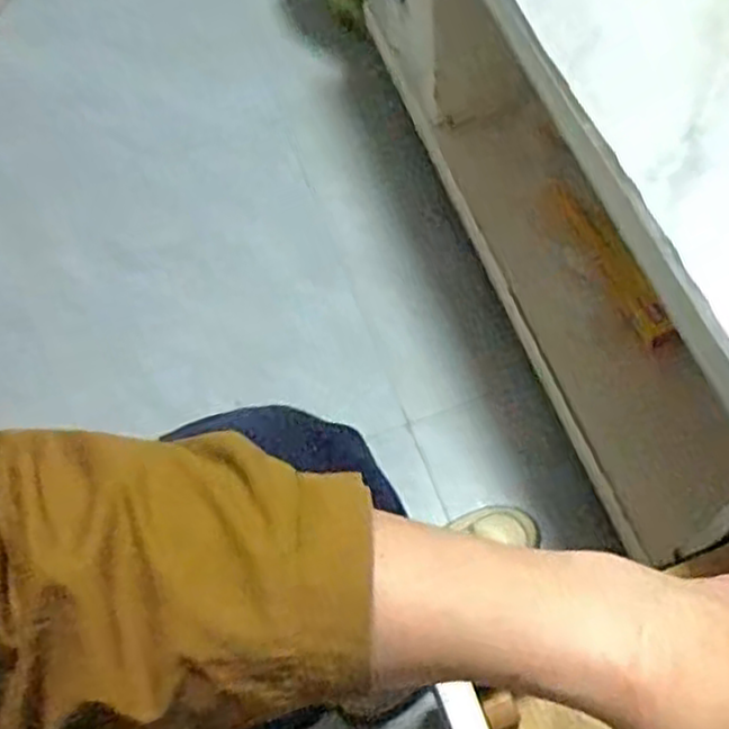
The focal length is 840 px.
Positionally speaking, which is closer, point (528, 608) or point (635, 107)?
point (528, 608)

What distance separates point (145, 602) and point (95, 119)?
41.18 inches

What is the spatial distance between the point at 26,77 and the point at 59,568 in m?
1.118

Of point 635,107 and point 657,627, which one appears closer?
point 657,627

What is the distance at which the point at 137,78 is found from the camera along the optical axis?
3.958 ft

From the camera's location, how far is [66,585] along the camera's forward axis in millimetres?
266

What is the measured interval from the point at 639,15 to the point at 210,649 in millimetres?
513

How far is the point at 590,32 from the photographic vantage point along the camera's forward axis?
58.0 cm

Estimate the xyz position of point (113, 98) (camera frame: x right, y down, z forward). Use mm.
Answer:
(-334, -355, 1196)

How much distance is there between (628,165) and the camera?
510 mm

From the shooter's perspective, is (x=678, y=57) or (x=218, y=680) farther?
(x=678, y=57)

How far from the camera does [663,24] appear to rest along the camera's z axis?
0.570m

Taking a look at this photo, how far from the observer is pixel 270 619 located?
0.261 metres

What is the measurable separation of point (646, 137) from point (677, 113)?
32mm

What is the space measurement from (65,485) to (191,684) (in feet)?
0.257

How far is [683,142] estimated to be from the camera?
51.5cm

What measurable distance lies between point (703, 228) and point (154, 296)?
2.496ft

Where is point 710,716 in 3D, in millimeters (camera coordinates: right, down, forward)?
(105, 106, 238)

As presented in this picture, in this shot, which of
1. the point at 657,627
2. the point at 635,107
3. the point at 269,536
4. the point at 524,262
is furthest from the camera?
the point at 524,262

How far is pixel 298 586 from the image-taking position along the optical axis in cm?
26.4

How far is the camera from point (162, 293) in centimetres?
109.0

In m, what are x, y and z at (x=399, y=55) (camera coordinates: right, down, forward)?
(0.047, -0.368, 1.036)

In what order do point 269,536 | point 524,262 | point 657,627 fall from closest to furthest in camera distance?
point 657,627 < point 269,536 < point 524,262
